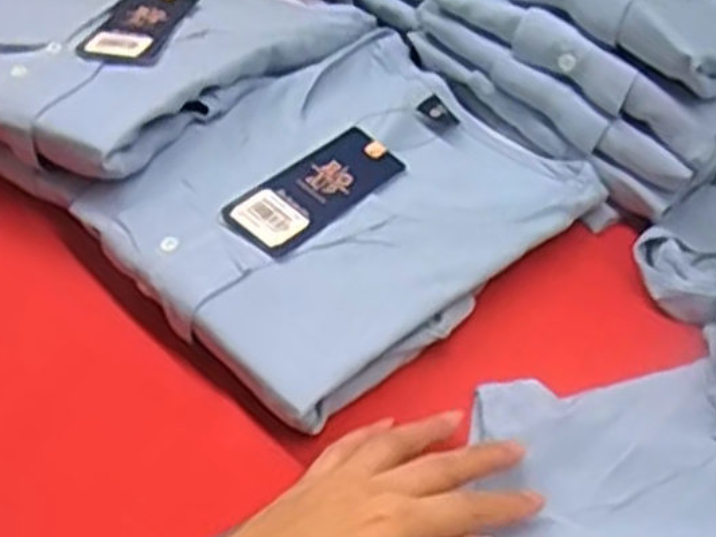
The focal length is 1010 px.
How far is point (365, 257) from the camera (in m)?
0.59
